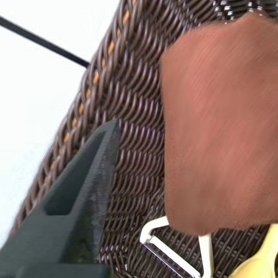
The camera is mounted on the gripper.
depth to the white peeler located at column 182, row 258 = 23 centimetres
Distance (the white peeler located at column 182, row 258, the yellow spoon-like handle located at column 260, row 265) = 7 centimetres
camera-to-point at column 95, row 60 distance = 18 centimetres
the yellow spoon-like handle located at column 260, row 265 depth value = 18 centimetres
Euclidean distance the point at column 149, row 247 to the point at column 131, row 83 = 15 centimetres
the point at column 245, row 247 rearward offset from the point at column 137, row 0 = 3 centimetres
